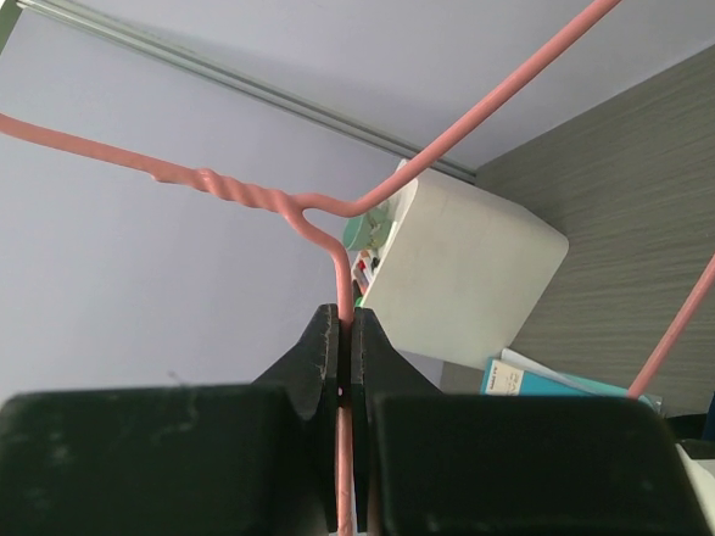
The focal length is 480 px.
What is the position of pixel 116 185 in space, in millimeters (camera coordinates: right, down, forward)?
(-423, -144, 828)

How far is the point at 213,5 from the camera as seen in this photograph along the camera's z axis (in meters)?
0.75

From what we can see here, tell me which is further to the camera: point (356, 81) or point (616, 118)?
point (356, 81)

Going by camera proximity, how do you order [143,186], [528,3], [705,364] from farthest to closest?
1. [143,186]
2. [528,3]
3. [705,364]

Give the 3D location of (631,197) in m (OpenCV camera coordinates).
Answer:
(0.387, -0.099, 0.667)

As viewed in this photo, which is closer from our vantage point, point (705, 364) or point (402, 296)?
point (705, 364)

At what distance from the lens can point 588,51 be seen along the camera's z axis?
26.77 inches

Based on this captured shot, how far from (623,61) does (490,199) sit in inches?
10.68

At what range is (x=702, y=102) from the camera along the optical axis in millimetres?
604

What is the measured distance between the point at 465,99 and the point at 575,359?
48.0 centimetres

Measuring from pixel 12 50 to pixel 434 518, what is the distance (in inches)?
41.08

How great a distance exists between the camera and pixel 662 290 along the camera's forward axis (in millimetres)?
585

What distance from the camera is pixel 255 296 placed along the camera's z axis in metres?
0.89

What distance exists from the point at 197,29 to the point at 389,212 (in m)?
0.46

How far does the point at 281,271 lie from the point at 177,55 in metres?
0.45

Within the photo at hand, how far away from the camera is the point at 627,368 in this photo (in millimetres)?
598

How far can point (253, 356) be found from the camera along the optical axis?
87.6 centimetres

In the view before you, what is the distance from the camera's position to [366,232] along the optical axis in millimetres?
782

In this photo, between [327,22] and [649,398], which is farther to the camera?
[327,22]

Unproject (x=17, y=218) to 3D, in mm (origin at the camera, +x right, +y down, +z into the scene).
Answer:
(-553, -80, 766)

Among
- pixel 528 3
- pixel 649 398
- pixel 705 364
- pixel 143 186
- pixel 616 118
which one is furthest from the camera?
pixel 143 186

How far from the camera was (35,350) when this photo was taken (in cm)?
75.0

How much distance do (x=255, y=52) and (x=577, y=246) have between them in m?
0.65
